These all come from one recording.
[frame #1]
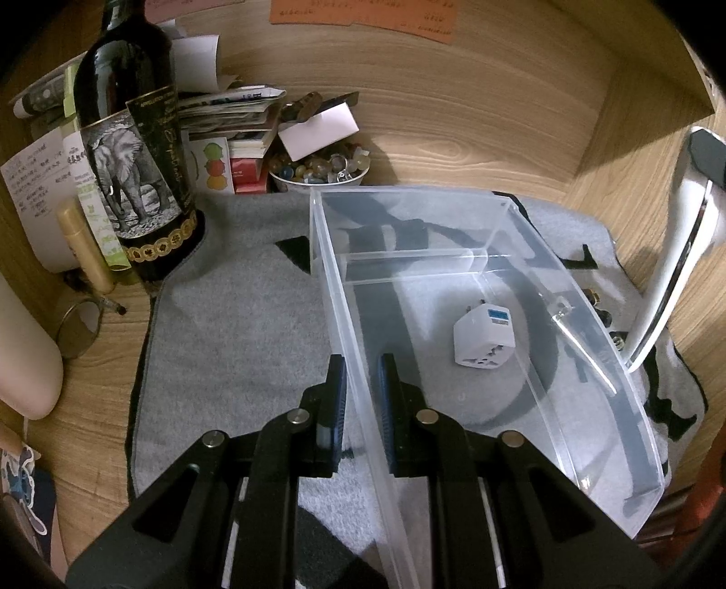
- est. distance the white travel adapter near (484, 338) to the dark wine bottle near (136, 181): 231 millimetres.
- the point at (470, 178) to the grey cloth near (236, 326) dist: 375 millimetres.
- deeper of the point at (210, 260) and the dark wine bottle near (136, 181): The point at (210, 260).
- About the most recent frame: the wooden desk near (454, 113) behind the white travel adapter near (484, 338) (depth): 141 millimetres.
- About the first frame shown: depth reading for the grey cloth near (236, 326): 177 millimetres.
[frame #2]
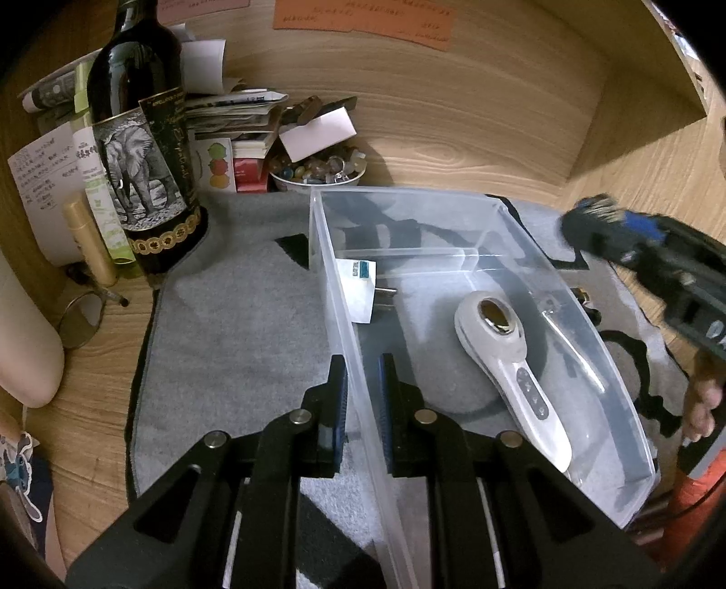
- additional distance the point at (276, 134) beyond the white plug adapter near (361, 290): 57 millimetres.
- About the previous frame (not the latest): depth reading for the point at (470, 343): 166 millimetres.
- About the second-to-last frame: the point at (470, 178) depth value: 375 millimetres.
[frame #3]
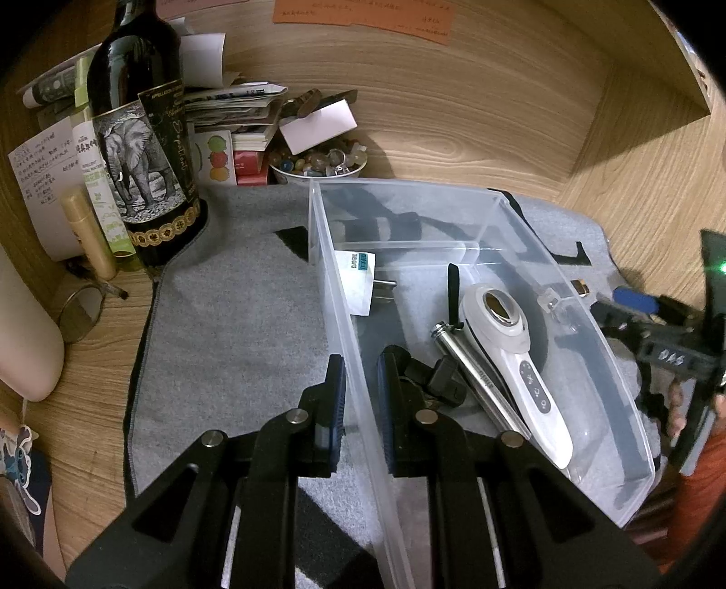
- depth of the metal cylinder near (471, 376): 165 millimetres.
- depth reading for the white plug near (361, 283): 171 millimetres.
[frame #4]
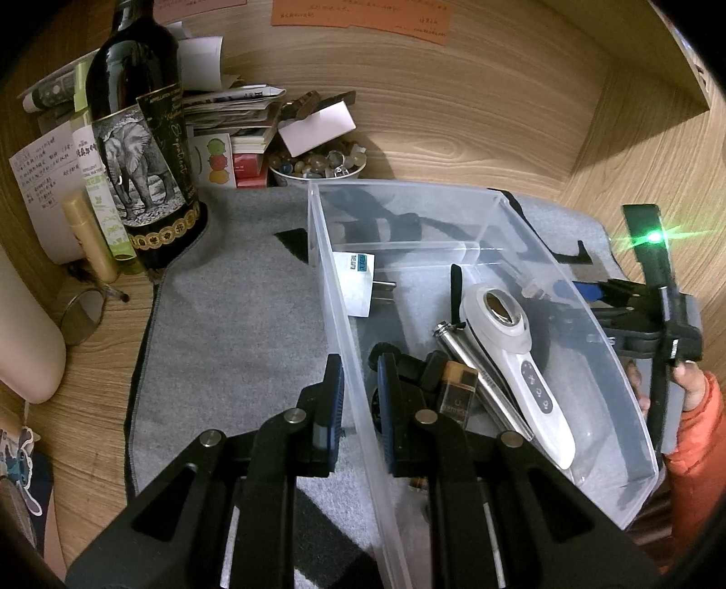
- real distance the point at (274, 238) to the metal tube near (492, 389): 208 millimetres.
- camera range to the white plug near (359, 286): 171 millimetres.
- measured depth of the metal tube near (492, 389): 156 millimetres.
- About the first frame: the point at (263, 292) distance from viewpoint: 197 millimetres.
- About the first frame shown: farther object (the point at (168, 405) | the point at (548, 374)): The point at (548, 374).
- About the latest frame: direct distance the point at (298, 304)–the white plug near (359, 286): 53 millimetres.
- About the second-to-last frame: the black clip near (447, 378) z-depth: 151 millimetres.
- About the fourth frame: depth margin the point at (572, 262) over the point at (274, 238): 63 millimetres.
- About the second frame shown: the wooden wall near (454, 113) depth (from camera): 306 millimetres.
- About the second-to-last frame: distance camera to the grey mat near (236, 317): 181 millimetres.
